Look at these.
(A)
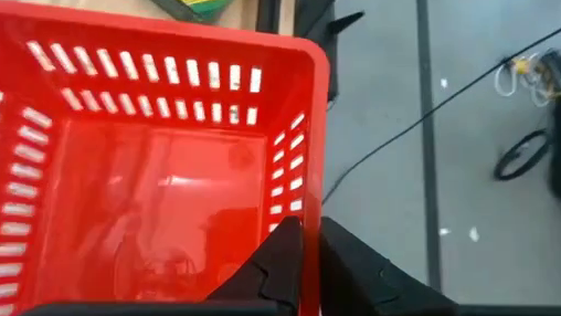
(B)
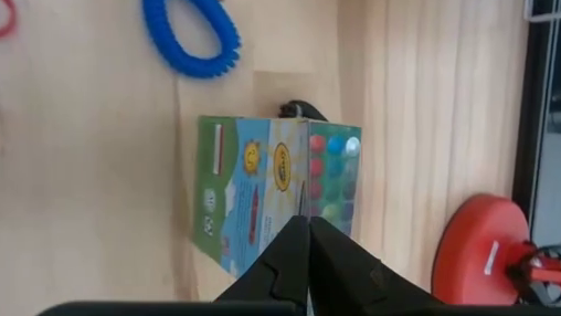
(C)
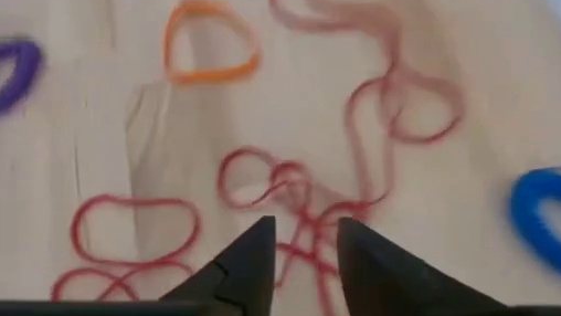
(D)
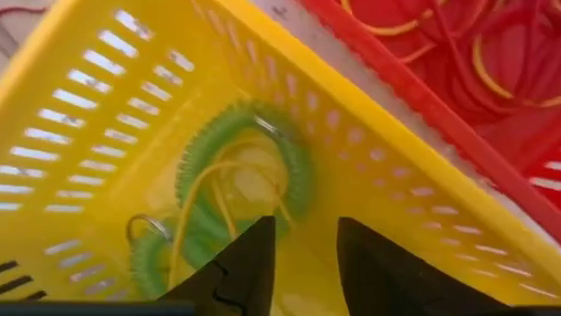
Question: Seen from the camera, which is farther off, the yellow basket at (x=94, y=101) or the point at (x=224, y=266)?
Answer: The yellow basket at (x=94, y=101).

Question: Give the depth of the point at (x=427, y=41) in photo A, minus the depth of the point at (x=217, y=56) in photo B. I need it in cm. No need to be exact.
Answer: 161 centimeters.

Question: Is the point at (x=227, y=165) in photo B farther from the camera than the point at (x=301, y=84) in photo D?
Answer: Yes.

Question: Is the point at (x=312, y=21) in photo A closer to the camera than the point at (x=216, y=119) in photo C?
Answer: No.

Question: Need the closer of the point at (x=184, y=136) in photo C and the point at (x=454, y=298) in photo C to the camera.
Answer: The point at (x=454, y=298) in photo C.

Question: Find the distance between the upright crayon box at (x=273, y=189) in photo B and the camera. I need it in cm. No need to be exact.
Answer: Roughly 14 centimeters.

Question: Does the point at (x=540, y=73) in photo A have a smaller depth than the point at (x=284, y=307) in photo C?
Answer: No.

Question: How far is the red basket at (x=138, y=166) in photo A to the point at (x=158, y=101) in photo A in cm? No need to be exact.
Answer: Roughly 4 centimeters.

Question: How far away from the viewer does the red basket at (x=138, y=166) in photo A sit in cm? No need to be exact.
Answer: Roughly 17 centimeters.

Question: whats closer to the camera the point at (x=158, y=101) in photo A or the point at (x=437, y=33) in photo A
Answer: The point at (x=158, y=101) in photo A.

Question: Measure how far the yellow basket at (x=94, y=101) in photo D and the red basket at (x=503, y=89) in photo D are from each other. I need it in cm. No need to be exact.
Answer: Roughly 14 centimeters.

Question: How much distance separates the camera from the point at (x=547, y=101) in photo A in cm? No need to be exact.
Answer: Roughly 206 centimeters.

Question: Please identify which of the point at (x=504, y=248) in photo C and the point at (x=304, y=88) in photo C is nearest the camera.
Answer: The point at (x=504, y=248) in photo C.

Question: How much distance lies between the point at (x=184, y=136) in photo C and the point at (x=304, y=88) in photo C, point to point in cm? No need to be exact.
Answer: Roughly 7 centimeters.

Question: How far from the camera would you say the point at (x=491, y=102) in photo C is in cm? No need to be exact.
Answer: Roughly 18 centimeters.

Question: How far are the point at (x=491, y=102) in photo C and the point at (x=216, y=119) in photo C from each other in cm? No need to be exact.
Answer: Roughly 14 centimeters.

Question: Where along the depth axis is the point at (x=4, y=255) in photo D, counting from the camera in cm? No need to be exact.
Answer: Roughly 11 centimeters.

